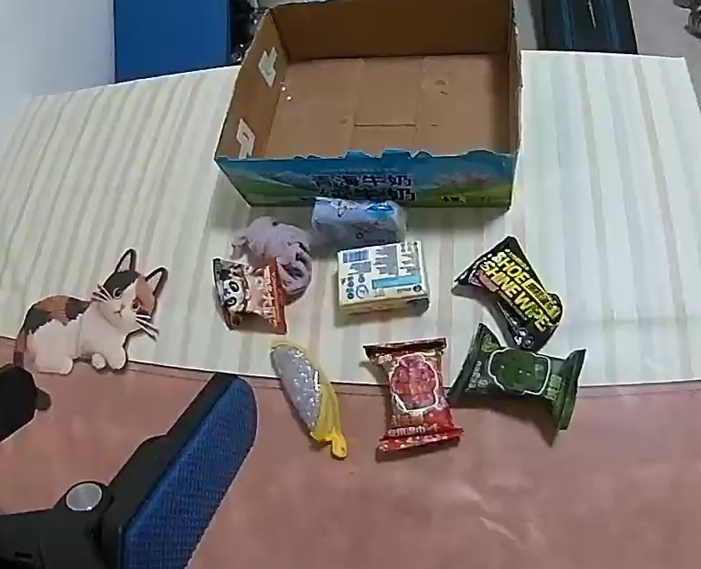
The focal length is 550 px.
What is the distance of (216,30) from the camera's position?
107.6 centimetres

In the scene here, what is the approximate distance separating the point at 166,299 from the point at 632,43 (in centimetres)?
140.2

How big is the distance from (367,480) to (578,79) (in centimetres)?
54.6

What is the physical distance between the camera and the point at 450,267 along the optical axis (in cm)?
57.9

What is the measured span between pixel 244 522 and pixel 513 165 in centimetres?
45.2

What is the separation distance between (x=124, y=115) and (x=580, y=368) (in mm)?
733

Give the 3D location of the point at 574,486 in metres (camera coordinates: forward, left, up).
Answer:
(0.467, -0.200, -0.197)

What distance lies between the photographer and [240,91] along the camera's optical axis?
0.609 meters

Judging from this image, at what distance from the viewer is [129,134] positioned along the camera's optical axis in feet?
2.519

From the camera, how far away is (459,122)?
0.631 meters

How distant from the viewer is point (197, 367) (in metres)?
0.601

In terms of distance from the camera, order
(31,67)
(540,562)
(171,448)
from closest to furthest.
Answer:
1. (171,448)
2. (540,562)
3. (31,67)

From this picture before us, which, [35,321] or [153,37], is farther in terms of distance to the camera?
[153,37]

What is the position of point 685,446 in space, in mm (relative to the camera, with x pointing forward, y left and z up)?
(448, -313, -169)

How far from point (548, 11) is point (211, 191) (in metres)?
1.244

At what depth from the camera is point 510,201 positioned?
0.571 meters

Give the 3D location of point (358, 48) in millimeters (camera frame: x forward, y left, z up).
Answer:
(688, -1, 311)

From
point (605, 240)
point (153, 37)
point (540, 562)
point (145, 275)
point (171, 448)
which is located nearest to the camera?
point (171, 448)

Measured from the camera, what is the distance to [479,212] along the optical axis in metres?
0.593

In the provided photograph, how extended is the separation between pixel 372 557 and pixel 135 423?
0.301 metres

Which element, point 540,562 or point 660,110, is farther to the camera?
point 660,110

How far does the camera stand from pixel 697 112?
0.574 m

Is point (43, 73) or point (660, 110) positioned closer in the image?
point (660, 110)
